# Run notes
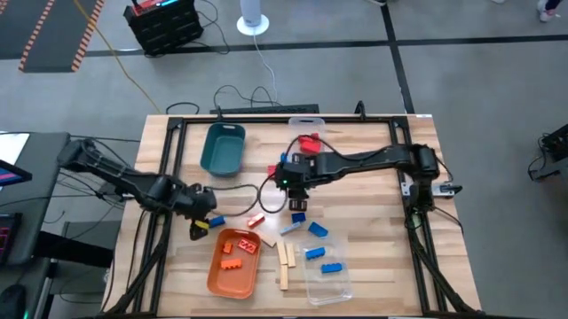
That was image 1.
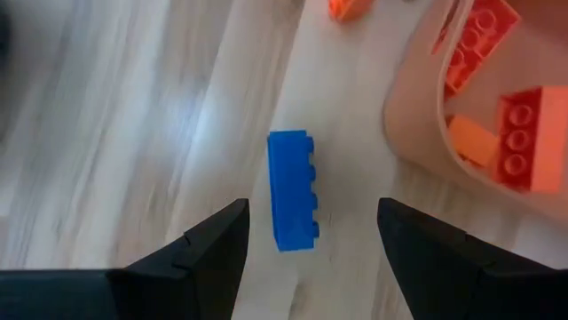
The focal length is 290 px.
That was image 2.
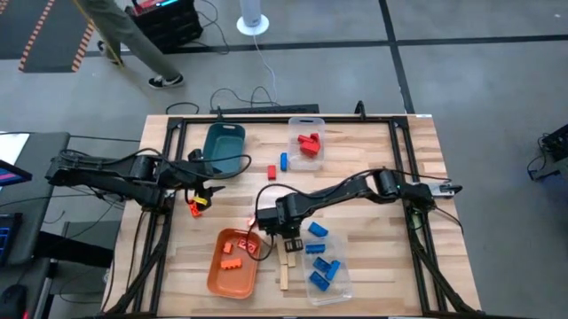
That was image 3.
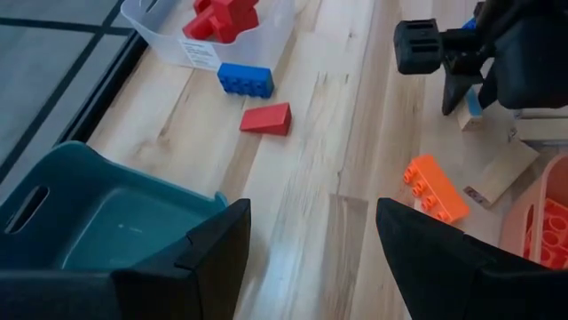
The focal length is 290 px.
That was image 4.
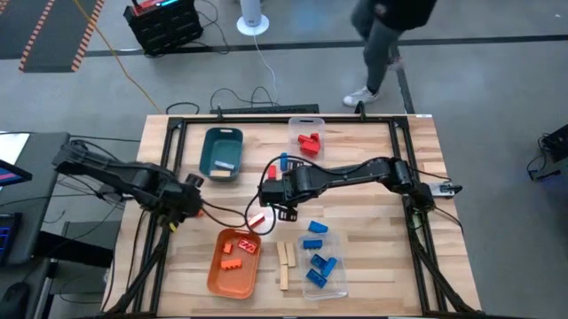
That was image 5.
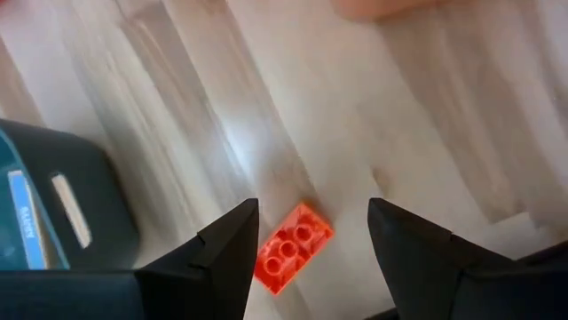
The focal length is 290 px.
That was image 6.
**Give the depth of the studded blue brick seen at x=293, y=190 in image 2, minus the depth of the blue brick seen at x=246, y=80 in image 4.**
-0.190 metres

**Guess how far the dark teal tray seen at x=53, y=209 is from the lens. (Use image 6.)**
approximately 0.165 metres

